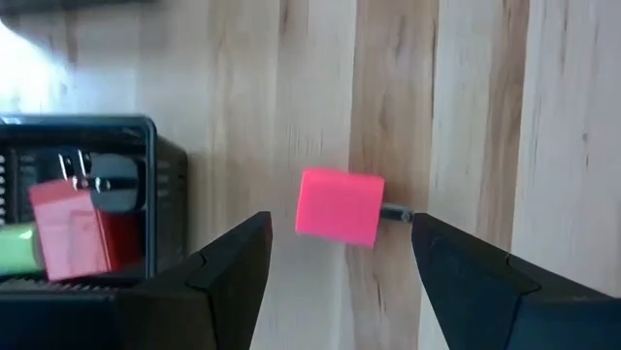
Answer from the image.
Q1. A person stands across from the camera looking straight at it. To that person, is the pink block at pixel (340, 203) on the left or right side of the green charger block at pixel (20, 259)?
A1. left

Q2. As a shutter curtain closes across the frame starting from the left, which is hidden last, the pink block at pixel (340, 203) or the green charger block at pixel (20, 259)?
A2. the pink block

